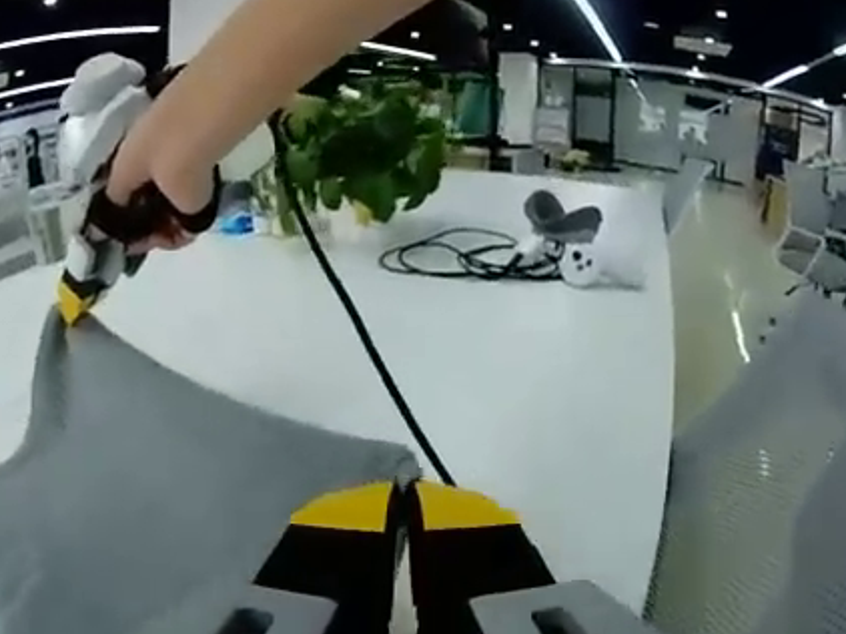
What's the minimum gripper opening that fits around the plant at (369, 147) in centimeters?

Approx. 28.1 centimetres

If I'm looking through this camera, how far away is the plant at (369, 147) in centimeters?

Approx. 68.0 centimetres

